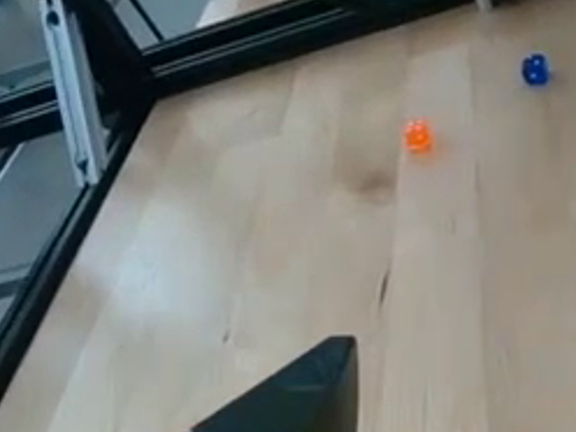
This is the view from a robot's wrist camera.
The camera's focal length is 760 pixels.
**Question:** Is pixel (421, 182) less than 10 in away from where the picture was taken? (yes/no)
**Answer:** No

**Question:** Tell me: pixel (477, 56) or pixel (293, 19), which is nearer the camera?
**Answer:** pixel (477, 56)

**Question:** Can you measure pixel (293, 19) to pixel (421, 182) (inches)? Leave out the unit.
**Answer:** 10.3

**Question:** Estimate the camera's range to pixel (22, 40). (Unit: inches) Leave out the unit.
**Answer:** 118.3

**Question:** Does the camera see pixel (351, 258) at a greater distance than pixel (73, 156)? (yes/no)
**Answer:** No

